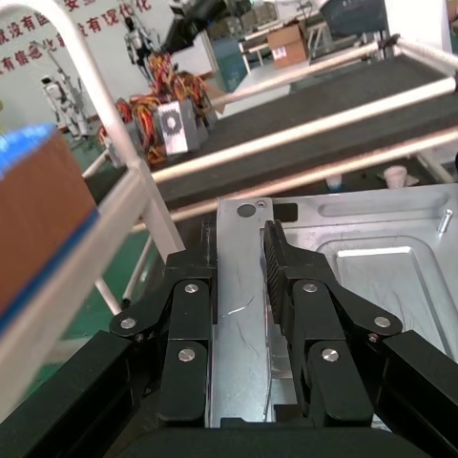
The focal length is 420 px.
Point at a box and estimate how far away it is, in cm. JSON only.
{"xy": [285, 40], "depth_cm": 344.4}
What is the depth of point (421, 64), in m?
1.154
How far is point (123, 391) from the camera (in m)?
0.100
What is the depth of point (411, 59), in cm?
122.5
